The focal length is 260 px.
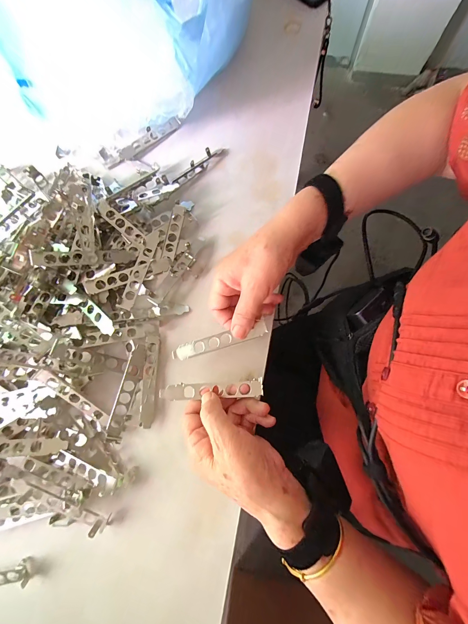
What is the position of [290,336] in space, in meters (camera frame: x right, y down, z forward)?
(0.093, 0.040, 0.424)

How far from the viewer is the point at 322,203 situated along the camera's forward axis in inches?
10.70

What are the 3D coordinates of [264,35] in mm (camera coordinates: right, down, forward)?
(64, -585, 544)

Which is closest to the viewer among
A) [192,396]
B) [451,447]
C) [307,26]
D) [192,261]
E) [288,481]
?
[451,447]

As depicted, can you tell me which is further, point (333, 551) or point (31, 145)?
point (31, 145)

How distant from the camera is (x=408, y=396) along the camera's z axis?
0.20m

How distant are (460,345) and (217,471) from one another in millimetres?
223

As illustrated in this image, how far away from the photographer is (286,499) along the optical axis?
23.0 centimetres

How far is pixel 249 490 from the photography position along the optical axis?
22.6cm

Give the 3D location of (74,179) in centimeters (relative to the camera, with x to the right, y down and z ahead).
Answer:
(-26.4, -22.0, 42.6)

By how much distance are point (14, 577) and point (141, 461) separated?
17.7 cm

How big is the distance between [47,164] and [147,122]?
0.18m

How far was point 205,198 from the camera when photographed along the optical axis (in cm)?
40.4

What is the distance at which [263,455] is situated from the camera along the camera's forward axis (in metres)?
0.25

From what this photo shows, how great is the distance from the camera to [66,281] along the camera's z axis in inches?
13.03

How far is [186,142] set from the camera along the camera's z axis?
1.419ft

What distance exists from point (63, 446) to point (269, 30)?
0.83 m

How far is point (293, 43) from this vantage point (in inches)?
20.86

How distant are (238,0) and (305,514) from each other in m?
0.63

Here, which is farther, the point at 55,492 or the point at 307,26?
the point at 307,26

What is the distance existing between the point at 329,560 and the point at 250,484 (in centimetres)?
9.4

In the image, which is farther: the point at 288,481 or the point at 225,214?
the point at 225,214

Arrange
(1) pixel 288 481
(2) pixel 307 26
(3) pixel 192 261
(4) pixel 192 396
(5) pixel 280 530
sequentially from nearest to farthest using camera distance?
(5) pixel 280 530
(1) pixel 288 481
(4) pixel 192 396
(3) pixel 192 261
(2) pixel 307 26
